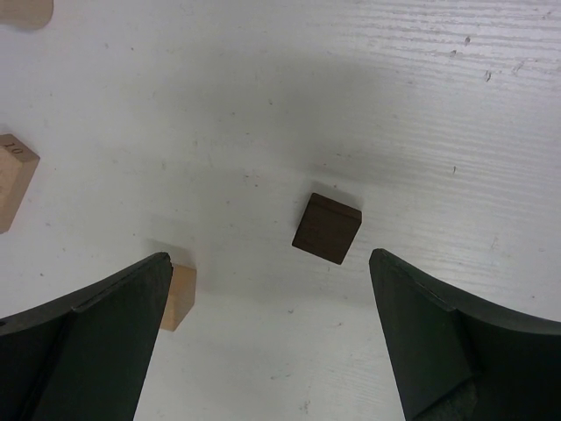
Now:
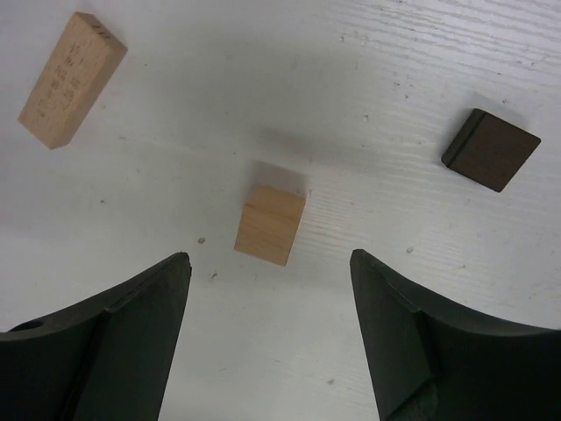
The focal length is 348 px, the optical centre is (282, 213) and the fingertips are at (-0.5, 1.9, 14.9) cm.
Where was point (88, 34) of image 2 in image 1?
[3, 153]
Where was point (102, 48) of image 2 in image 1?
[14, 162]
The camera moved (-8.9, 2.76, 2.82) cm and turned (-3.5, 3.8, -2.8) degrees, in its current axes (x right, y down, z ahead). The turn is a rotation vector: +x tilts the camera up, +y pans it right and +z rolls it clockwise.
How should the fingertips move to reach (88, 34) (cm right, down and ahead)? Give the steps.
Same point in image 1: (3, 153)
Lens distortion: small
With the camera's turn undone = (3, 153) rotated by (3.5, -3.8, 2.8) degrees = (-37, 111)
Disparity in x = -37 - 88 = -125 px
Pixels from centre = -37 - 282 = -319 px
Depth = (focal length · move right - pixels from centre · move ahead) / disparity = (348 · (-8.9) - (-319) · 2.82) / (-125) = (-3097.2 - (-899.58)) / (-125) = -2197.62 / (-125) = 17.6 cm
Right of the camera ≈ -9.9 cm
Down from the camera ≈ -9.2 cm
Offset = (right, down, depth) - fingertips = (-9.9, -9.2, 17.6) - (-0.5, 1.9, 14.9) = (-9.4, -11.1, 2.7) cm
Between the fingers? no
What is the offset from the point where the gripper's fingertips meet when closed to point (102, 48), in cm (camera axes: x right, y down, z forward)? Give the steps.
Same point in image 1: (14, 162)
Lens distortion: small
With the camera's turn undone = (14, 162) rotated by (3.5, -3.8, 2.8) degrees = (-25, 122)
Disparity in x = -25 - 102 = -127 px
Pixels from centre = -25 - 282 = -307 px
Depth = (focal length · move right - pixels from centre · move ahead) / disparity = (348 · (-8.9) - (-307) · 2.82) / (-127) = (-3097.2 - (-865.74)) / (-127) = -2231.46 / (-127) = 17.6 cm
Right of the camera ≈ -9.3 cm
Down from the camera ≈ -8.4 cm
Offset = (right, down, depth) - fingertips = (-9.3, -8.4, 17.6) - (-0.5, 1.9, 14.9) = (-8.8, -10.3, 2.7) cm
Between the fingers? no
